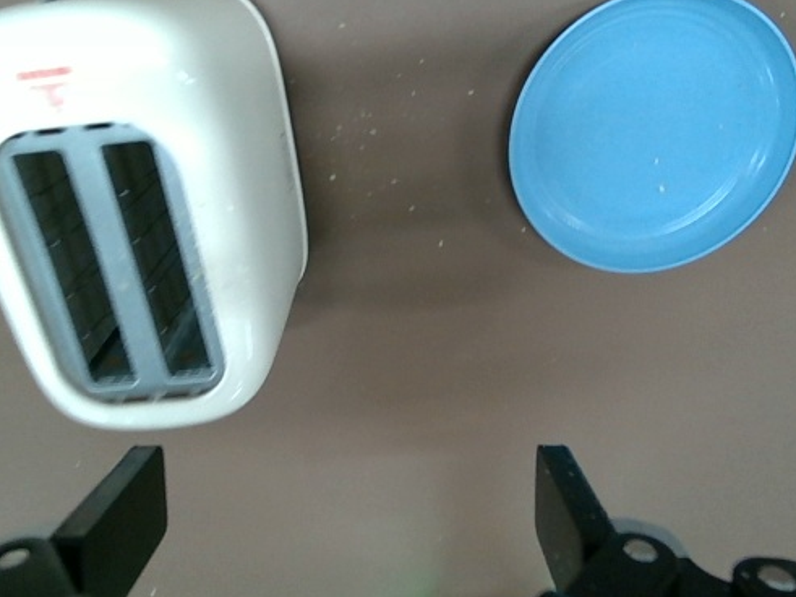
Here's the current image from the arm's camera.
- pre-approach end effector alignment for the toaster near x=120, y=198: Left 120 mm / up 61 mm.
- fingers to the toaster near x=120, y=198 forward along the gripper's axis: 141 mm.
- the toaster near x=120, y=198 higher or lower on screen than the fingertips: Higher.
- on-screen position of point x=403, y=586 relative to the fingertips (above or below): Below.
